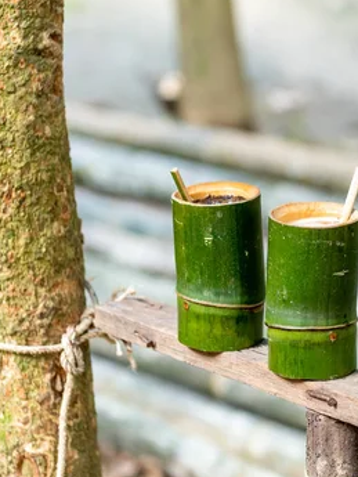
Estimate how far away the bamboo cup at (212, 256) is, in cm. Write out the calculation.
Edge pixels: (215, 181), (224, 352)
Real size ≈ 13.8 cm
Size in the image = √((224 − 215)² + (352 − 181)²) = 171 px
Focal length ≈ 1900 px
Distance = focal length × real size ÷ size in the image = 1900 × 13.8 ÷ 171 = 153.3 cm
